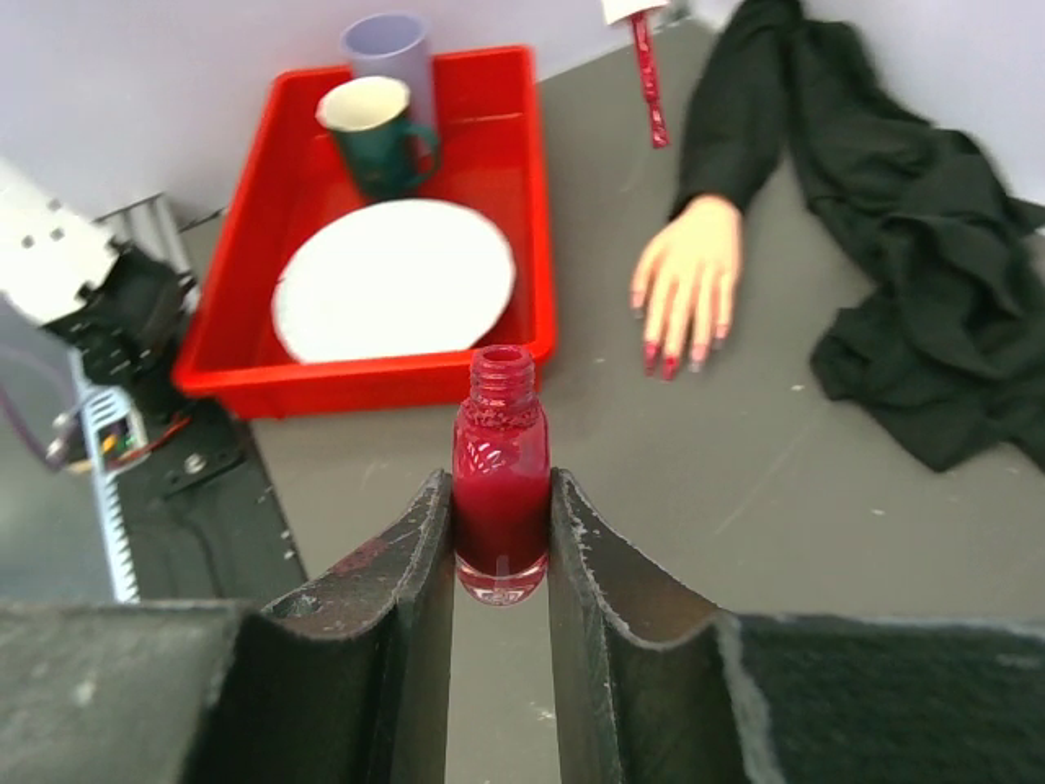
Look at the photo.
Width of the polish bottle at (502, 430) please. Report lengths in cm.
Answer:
2 cm
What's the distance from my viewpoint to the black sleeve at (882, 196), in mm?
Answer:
578 mm
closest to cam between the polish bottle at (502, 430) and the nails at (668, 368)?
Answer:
The polish bottle
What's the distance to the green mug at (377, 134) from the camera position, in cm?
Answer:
60 cm
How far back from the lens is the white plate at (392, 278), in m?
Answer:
0.60 m
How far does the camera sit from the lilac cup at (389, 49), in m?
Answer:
0.67 m
